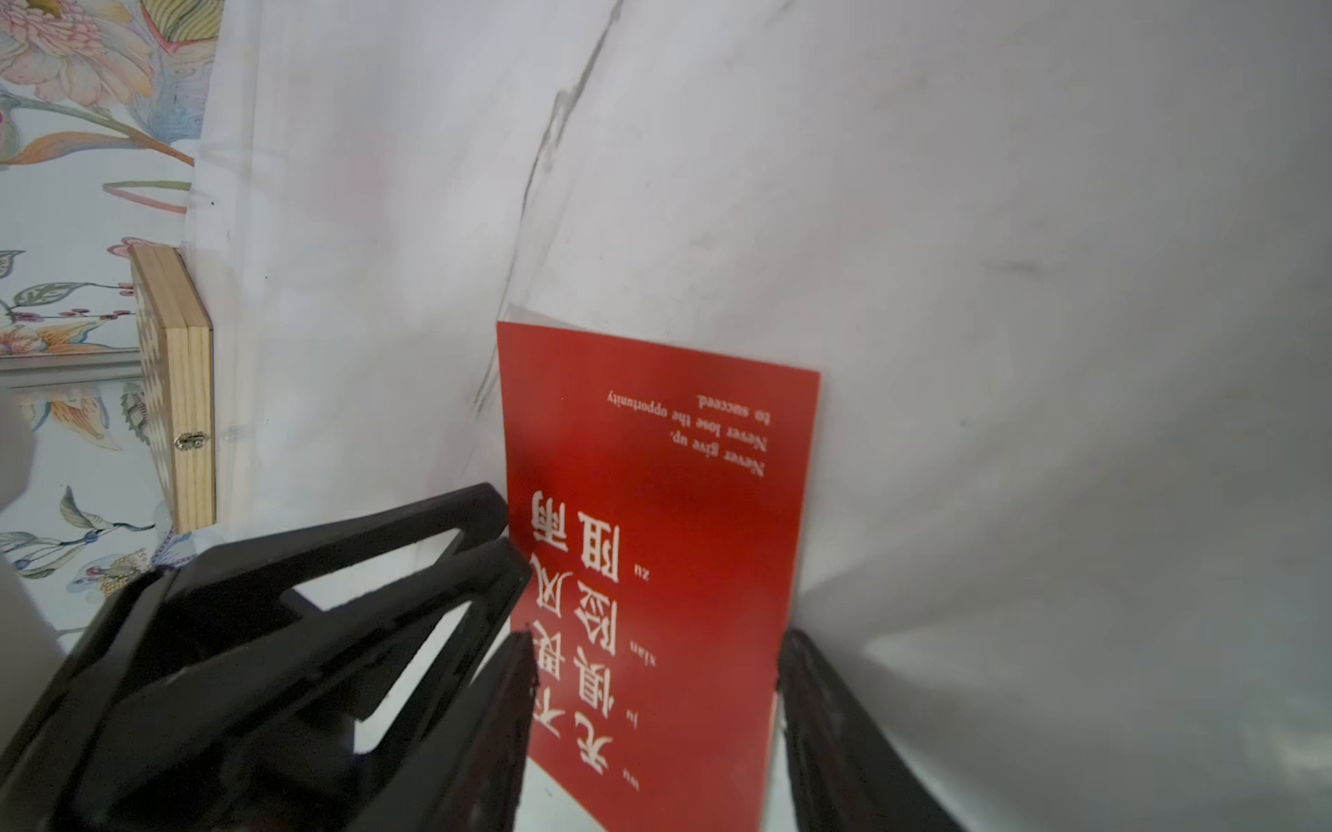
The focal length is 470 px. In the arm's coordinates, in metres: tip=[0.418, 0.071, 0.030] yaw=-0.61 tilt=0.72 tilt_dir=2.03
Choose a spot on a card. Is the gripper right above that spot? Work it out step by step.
Card: pixel (659, 440)
Going straight down, the gripper lands at: (694, 627)
Offset right in the image ≈ -0.009 m
Offset up in the image ≈ 0.040 m
Image right, in the arm's axes = (cos(yaw), sin(yaw)) = (cos(-0.61), sin(-0.61)) = (0.820, -0.573)
Image up, in the arm's axes = (-sin(yaw), cos(yaw)) = (0.573, 0.820)
Move = offset right · image right + offset up · image up = -0.009 · (0.820, -0.573) + 0.040 · (0.573, 0.820) = (0.016, 0.038) m
Target = tip + move = (0.418, 0.071) + (0.016, 0.038) = (0.434, 0.109) m
Length of the move = √(0.016² + 0.038²) = 0.041 m
Lined up (within 0.02 m)? 0.041 ≥ 0.02, so no
